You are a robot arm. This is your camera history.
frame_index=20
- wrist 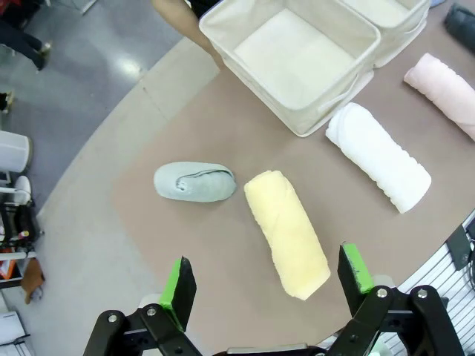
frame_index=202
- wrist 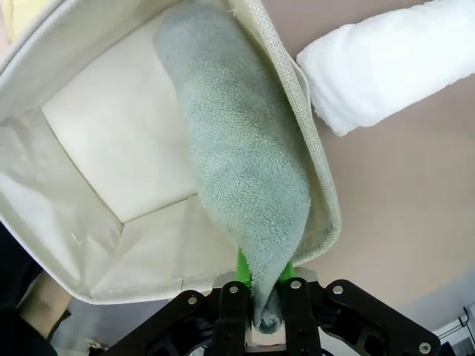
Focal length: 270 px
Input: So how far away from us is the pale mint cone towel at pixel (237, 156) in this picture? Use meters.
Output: ~0.14 metres
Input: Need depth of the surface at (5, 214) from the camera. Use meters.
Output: ~0.20 metres
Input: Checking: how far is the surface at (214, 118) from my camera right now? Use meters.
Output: ~0.16 metres
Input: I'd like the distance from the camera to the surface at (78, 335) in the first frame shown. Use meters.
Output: ~1.79 metres
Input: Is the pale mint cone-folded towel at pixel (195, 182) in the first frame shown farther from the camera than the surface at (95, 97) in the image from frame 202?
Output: yes
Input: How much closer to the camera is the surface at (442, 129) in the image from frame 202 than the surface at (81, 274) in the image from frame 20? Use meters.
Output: 1.53 metres
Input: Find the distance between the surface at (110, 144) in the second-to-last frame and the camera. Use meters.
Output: ~1.79 metres
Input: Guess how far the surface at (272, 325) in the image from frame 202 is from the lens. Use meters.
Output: ~0.11 metres
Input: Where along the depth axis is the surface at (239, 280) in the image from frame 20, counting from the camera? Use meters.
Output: ~0.54 metres
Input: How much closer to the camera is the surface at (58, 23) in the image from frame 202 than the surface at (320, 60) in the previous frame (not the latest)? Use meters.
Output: 0.40 metres
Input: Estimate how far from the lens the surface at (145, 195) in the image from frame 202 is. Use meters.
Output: ~0.33 metres
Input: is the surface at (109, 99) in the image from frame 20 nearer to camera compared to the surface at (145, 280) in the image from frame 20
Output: no
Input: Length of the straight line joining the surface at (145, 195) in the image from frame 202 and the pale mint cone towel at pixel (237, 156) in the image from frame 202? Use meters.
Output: ~0.22 metres
